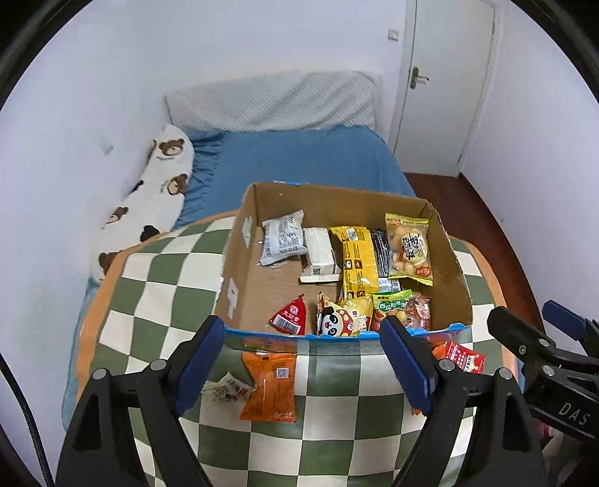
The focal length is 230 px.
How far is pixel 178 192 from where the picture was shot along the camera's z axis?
1039 millimetres

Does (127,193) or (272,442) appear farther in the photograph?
(127,193)

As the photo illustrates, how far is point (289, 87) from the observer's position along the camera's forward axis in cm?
124.6

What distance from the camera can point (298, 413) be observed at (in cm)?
27.6

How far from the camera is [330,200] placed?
0.394 m

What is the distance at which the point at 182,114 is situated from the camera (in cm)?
128.7

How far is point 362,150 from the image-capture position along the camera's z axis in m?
1.264

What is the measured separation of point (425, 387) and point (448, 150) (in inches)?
91.63

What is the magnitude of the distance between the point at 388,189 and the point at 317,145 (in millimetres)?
542

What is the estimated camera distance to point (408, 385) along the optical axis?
7.5 centimetres

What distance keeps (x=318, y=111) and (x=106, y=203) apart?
1.422 metres

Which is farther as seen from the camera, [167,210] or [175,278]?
[167,210]

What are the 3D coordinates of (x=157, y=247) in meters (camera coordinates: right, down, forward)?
(-0.315, -0.015, 0.430)

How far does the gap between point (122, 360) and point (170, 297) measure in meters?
0.158

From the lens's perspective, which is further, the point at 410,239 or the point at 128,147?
the point at 128,147

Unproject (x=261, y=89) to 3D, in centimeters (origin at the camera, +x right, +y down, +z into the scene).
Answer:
(-26.9, -110.1, 123.9)

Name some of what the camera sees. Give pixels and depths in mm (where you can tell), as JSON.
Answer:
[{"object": "red triangular packet", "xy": [288, 318], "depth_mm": 310}, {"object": "orange packet", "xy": [269, 388], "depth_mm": 274}, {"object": "bear-print cushion", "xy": [149, 199], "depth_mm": 947}, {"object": "cardboard box", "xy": [455, 279], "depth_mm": 302}, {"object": "blue sheet", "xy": [299, 157], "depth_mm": 1221}, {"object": "small clear-wrapped candy", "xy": [226, 390]}]

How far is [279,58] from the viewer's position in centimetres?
109.7
